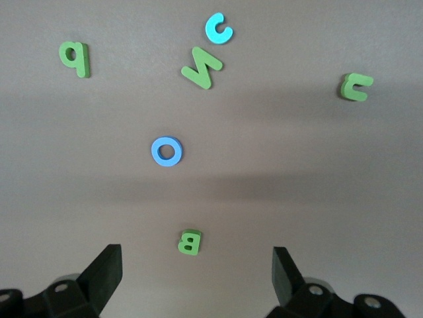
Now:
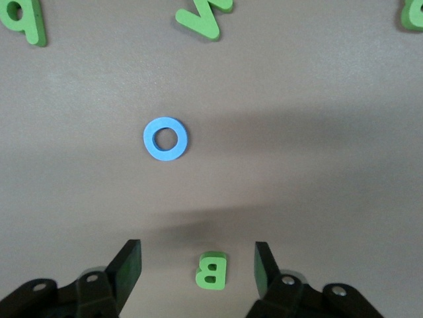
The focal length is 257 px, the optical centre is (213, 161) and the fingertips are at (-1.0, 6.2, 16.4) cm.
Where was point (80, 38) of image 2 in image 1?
[114, 75]
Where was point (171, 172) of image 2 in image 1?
[168, 174]
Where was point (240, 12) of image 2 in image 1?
[227, 70]
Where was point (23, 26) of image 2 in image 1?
[75, 64]
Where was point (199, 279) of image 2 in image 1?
[180, 247]
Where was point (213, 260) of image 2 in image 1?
[191, 235]
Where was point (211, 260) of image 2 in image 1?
[189, 235]
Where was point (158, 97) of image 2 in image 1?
[164, 122]
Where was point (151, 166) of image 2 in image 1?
[155, 168]
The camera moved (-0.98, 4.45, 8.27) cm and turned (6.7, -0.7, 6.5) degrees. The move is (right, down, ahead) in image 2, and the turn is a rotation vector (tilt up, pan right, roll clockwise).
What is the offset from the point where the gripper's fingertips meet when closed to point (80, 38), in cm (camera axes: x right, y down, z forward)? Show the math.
In image 1: (114, 75)
Lens distortion: small
With the camera's turn undone = (114, 75) rotated by (-6.7, 0.7, -6.5) degrees = (113, 119)
Shift in y = 119 - 38 = 81 px
Pixels from centre = 119 - 161 = -42 px
Depth = (focal length * move down - pixels from centre * move ahead) / shift = (257 * 4.45 - (-42) * 8.27) / 81 = (1143.65 - (-347.34)) / 81 = 1490.99 / 81 = 18.4 cm
Right of the camera = (x - centre x) * depth / focal length = (80 - 213) * 18.4 / 257 = -9.5 cm
Down from the camera = (y - centre y) * depth / focal length = (38 - 161) * 18.4 / 257 = -8.8 cm
From the fingertips = (right, down, depth) - fingertips = (-9.5, -8.8, 18.4) - (-1.0, 6.2, 16.4) = (-8.5, -15.0, 2.0) cm
Would closing now pinch that exact spot? no
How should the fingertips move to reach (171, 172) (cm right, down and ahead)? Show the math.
In image 1: (168, 174)
Lens distortion: small
With the camera's turn undone = (168, 174) rotated by (-6.7, 0.7, -6.5) degrees = (174, 209)
Shift in y = 209 - 172 = 37 px
Pixels from centre = 209 - 161 = 48 px
Depth = (focal length * move down - pixels from centre * move ahead) / shift = (257 * 4.45 - 48 * 8.27) / 37 = (1143.65 - 396.96) / 37 = 746.69 / 37 = 20.2 cm
Right of the camera = (x - centre x) * depth / focal length = (171 - 213) * 20.2 / 257 = -3.3 cm
Down from the camera = (y - centre y) * depth / focal length = (172 - 161) * 20.2 / 257 = 0.9 cm
From the fingertips = (right, down, depth) - fingertips = (-3.3, 0.9, 20.2) - (-1.0, 6.2, 16.4) = (-2.3, -5.3, 3.8) cm
Would closing now pinch that exact spot? no
